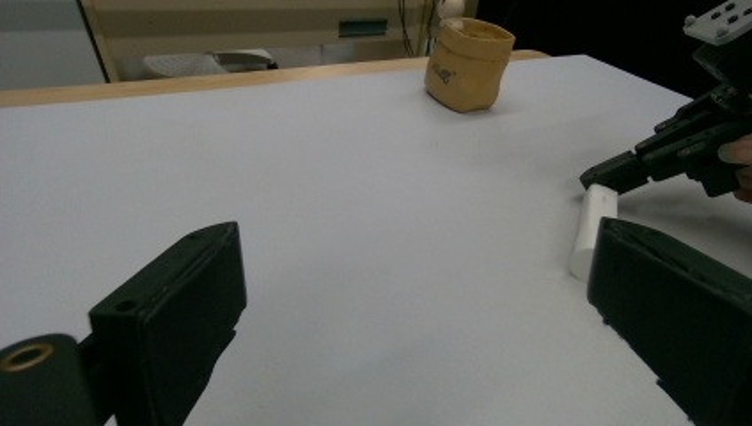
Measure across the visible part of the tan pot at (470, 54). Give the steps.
Physical size ~ 7.6 cm
Edge pixels: (431, 54), (500, 75)
Apparent size = sqrt((500 - 431)**2 + (75 - 54)**2) = 72 px
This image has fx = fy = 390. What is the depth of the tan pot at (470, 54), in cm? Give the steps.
Depth = focal length * physical size / apparent size = 390 * 7.6 / 72 = 41.2 cm
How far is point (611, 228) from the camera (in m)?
0.086
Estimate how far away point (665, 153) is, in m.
0.263
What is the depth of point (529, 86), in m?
0.500
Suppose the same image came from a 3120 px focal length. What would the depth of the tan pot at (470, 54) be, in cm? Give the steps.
Depth = focal length * physical size / apparent size = 3120 * 7.6 / 72 = 329.3 cm
